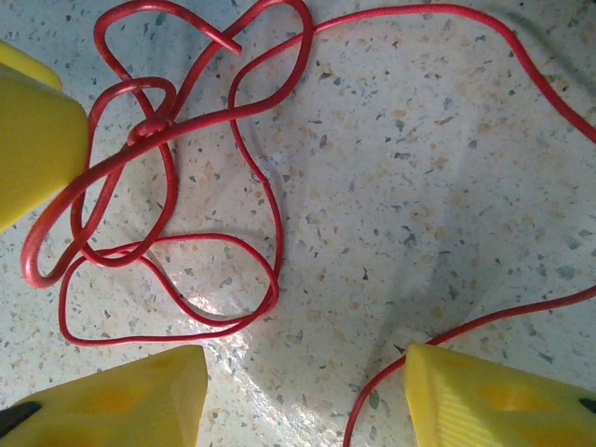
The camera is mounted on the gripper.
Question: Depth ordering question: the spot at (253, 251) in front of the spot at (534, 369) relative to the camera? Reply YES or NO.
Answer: NO.

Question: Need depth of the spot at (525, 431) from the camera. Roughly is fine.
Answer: The depth is 6 centimetres.

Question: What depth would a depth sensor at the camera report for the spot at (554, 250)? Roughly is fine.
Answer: Somewhere near 9 centimetres.

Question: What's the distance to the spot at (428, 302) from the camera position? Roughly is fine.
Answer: 10 centimetres from the camera.

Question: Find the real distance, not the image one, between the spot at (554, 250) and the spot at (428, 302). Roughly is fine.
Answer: Approximately 3 centimetres.

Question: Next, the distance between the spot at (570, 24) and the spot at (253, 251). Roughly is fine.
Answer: About 10 centimetres apart.

